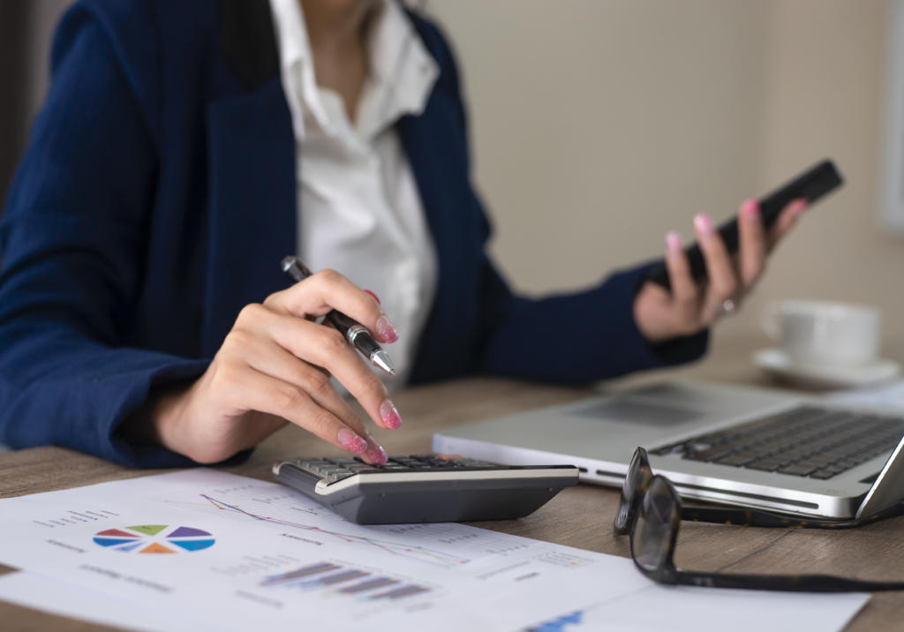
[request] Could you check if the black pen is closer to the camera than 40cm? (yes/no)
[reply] No.
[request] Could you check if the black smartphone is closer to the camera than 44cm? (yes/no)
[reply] No.
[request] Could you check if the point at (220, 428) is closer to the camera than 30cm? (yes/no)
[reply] No.
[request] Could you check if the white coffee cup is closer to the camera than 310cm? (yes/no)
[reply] Yes.
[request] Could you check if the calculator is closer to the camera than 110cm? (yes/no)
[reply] Yes.
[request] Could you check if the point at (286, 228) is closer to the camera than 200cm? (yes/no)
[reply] Yes.
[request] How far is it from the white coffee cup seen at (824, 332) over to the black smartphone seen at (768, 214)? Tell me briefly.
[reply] Estimated: 29.9cm.
